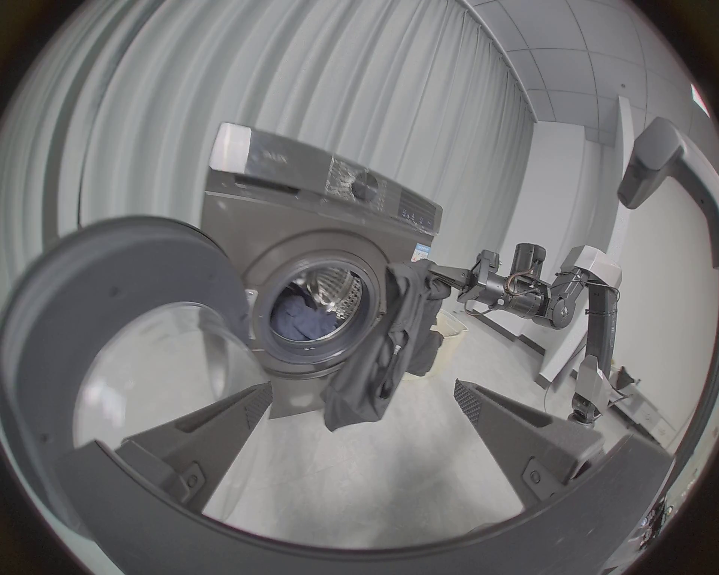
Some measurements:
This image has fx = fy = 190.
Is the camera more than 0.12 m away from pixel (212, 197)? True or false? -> true
